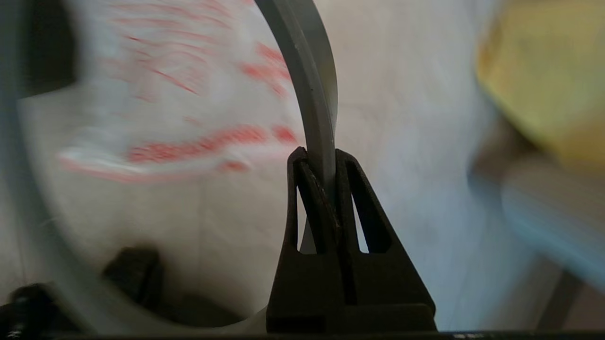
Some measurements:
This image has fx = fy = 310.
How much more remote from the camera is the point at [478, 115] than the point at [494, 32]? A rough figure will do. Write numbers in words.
eight centimetres

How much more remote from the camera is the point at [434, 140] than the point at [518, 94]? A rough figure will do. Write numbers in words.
ten centimetres

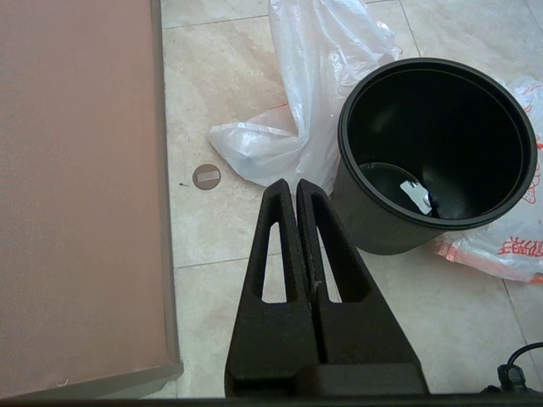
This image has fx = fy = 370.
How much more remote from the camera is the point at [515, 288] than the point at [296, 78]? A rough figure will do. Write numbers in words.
fifteen centimetres

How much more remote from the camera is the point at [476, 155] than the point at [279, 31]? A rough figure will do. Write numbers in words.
nine centimetres

